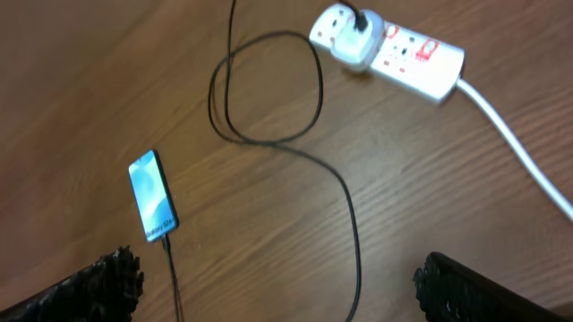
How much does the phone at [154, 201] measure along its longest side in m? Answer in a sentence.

That's around 0.154m.

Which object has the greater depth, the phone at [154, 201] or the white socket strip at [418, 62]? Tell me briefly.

The phone.

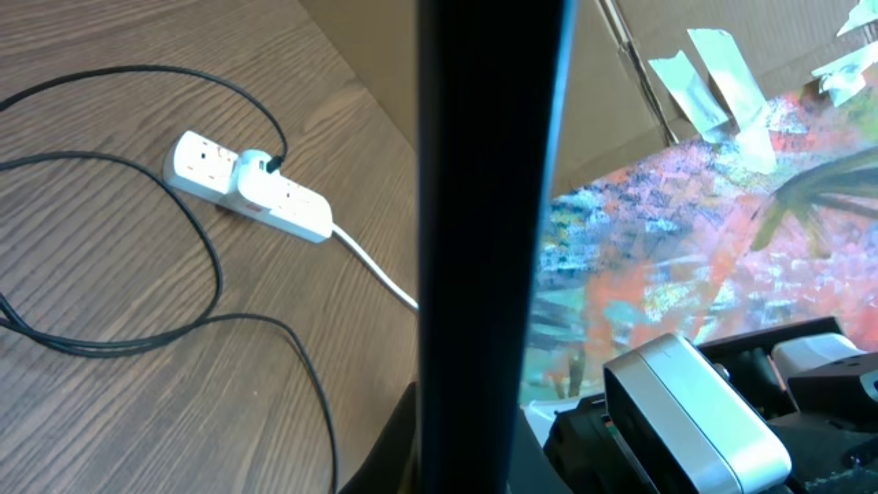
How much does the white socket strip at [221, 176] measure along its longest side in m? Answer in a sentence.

That's around 0.201m.

